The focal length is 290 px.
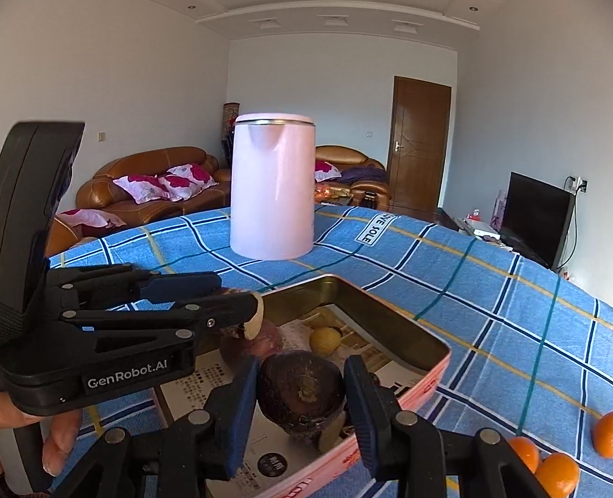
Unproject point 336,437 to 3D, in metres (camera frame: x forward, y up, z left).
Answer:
(0.151, -0.116, -0.020)

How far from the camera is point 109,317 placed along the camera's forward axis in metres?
0.100

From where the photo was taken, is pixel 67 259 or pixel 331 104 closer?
pixel 67 259

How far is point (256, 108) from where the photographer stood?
13.451ft

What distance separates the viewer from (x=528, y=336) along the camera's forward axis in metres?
0.264

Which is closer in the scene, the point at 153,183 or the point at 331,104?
the point at 153,183

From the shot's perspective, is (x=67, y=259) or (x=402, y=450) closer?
(x=402, y=450)

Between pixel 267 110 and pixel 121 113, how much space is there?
7.522 ft

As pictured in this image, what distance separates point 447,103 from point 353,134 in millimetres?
1589

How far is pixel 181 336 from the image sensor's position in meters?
0.101

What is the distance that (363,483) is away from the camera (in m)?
0.130

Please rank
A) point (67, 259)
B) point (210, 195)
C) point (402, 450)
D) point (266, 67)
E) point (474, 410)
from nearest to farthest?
1. point (402, 450)
2. point (474, 410)
3. point (67, 259)
4. point (210, 195)
5. point (266, 67)

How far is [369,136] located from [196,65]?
270.3 cm

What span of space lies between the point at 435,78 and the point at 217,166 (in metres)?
3.438

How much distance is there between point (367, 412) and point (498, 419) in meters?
0.190

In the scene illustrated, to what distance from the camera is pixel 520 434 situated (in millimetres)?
149

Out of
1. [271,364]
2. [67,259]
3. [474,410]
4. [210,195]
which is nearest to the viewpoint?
[271,364]

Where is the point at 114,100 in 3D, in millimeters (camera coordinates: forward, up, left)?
(2191, 1631, 1933)

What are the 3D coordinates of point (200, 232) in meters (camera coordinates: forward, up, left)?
(0.477, 0.032, 0.184)

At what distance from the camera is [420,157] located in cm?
399.2

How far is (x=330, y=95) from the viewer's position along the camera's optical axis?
3860mm

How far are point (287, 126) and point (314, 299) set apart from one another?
0.233 m

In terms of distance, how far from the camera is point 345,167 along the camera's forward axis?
3714 millimetres
